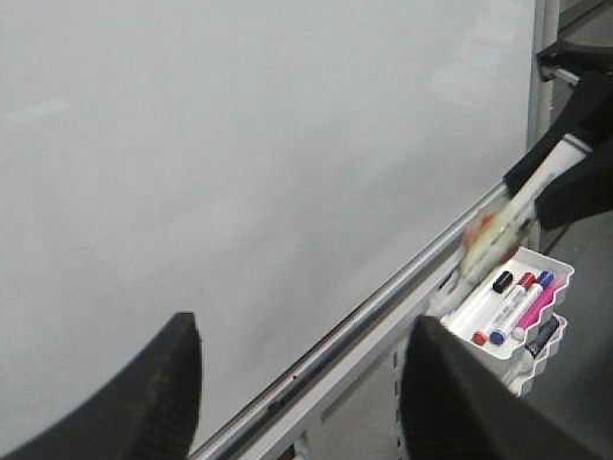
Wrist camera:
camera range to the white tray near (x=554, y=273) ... 74.8 centimeters
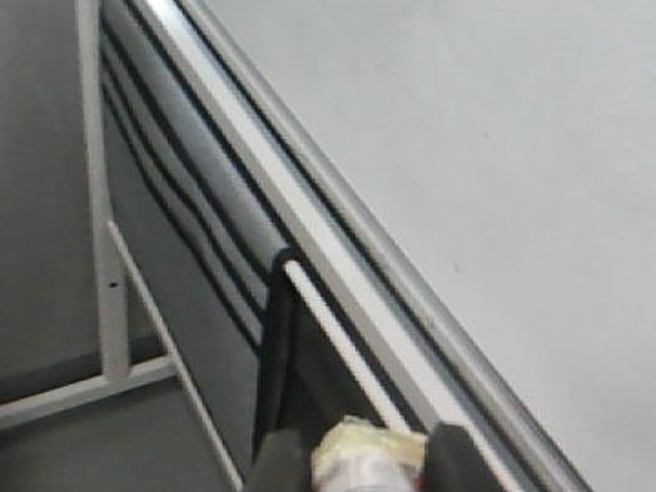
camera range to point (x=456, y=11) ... 34.9 centimeters
